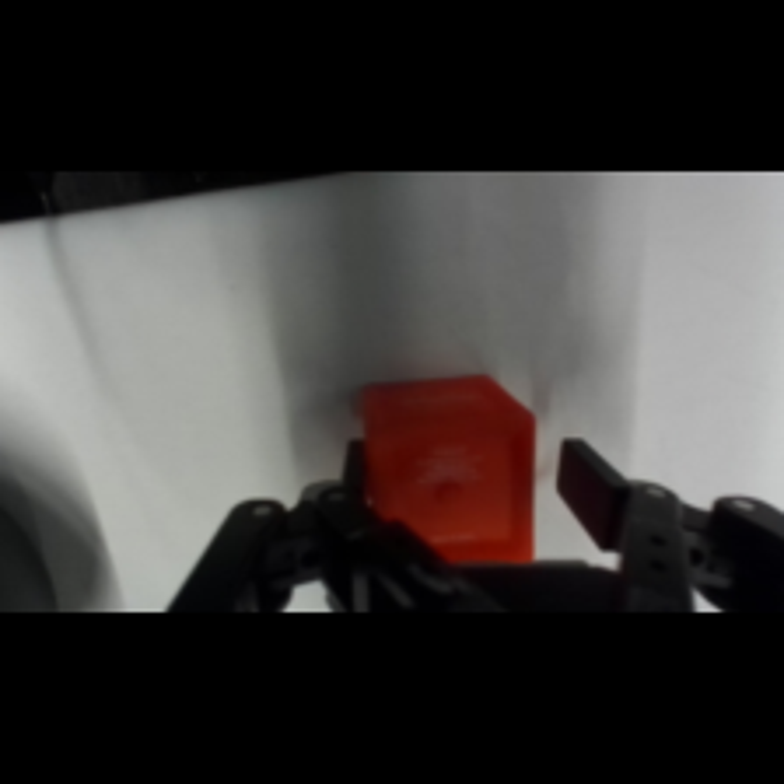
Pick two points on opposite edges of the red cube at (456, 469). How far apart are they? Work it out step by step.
True span ≈ 5.1 cm
Opposite edges: (369, 469), (533, 469)
Span in the image = 533 − 369 = 164 px
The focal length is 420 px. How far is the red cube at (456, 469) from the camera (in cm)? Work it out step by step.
Depth = focal length × true span ÷ span in the image = 420 × 5.1 ÷ 164 = 13.1 cm
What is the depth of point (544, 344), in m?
0.17
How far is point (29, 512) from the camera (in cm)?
18.4
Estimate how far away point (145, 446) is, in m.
0.18
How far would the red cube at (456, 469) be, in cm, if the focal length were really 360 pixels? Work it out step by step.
Depth = focal length × true span ÷ span in the image = 360 × 5.1 ÷ 164 = 11.2 cm
